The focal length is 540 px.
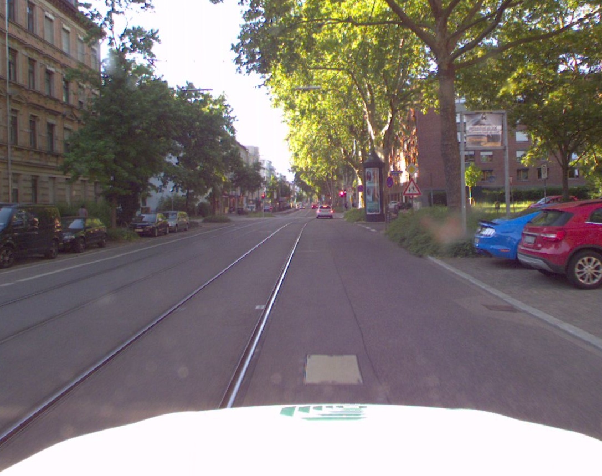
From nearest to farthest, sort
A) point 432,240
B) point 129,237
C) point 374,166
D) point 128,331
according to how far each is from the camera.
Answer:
point 128,331
point 432,240
point 129,237
point 374,166

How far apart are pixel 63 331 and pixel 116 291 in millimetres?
3202

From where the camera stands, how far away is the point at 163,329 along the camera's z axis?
6835 millimetres

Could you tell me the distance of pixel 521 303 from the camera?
8.43 metres

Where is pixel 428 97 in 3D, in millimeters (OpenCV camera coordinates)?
(9119, -9870, 37241)

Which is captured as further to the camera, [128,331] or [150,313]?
[150,313]

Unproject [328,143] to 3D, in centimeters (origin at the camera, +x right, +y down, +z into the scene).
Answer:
(292, -984, 5575)

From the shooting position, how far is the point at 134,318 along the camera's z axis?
7521 millimetres

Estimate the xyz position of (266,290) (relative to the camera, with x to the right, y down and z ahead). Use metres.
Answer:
(-0.59, 0.89, 9.56)

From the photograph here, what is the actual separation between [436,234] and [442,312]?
8002mm

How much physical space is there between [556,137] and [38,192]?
3002 centimetres

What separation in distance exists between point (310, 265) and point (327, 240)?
9.08 meters

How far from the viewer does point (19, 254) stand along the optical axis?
697 inches

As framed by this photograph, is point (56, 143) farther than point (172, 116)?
Yes

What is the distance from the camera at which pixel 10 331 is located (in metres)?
7.01

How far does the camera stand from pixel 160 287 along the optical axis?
10.3m

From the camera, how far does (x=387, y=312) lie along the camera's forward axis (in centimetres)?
757

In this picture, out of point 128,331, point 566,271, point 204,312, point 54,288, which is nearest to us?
point 128,331

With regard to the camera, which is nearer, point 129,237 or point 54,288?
point 54,288

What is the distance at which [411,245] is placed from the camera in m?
16.7

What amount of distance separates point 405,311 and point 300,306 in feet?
4.99

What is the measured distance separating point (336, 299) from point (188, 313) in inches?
91.3

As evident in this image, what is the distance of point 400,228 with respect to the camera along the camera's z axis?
20.1m
